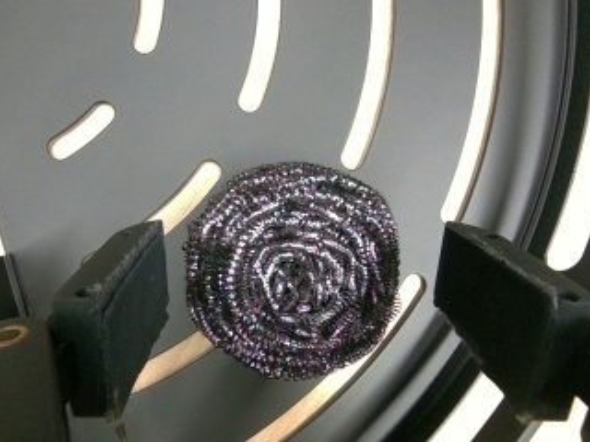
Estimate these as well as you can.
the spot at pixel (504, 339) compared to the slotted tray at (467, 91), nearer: spot at pixel (504, 339)
